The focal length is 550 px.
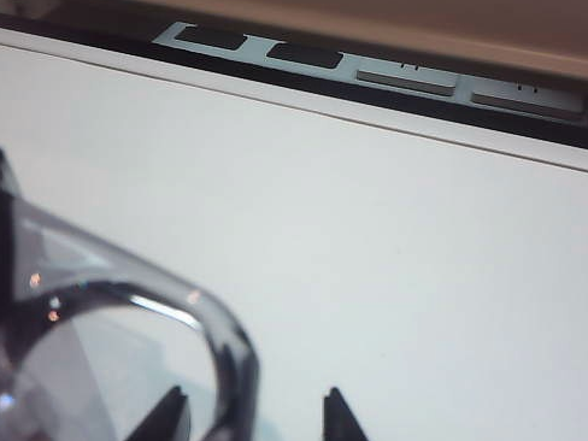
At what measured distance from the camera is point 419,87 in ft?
0.905

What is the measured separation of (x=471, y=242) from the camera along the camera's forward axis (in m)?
0.201

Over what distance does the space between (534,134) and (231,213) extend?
14.2cm

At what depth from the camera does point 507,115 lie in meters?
0.257

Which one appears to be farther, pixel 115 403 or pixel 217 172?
pixel 217 172

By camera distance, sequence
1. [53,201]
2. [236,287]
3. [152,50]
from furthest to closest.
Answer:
[152,50] > [53,201] > [236,287]

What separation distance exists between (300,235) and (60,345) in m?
0.087

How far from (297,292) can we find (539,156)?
0.126 m

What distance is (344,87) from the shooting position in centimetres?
27.8

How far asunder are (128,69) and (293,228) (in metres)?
0.149

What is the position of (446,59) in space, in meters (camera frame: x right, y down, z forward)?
(0.084, -0.088, 0.296)

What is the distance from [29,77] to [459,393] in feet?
0.853

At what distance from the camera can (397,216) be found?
0.211m

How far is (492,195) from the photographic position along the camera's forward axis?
0.218m

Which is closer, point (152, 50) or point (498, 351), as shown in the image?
point (498, 351)

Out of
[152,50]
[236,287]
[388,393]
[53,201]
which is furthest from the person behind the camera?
[152,50]

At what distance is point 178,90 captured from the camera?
0.279 m

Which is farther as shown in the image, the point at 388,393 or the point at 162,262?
the point at 162,262

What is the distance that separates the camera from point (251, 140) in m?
0.248

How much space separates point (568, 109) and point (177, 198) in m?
0.188

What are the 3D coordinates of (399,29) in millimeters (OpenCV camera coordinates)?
(62, -112, 317)

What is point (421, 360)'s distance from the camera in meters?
0.168

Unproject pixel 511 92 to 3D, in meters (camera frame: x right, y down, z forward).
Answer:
(0.109, -0.065, 0.271)
